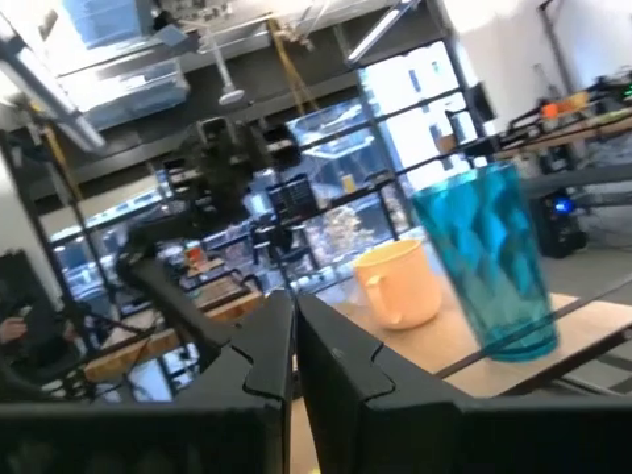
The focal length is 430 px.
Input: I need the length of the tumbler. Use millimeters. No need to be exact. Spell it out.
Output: One hundred sixty millimetres.
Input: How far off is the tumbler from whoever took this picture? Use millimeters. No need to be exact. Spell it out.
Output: Three hundred thirty-five millimetres.
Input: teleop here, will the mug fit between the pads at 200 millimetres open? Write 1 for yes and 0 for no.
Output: 1
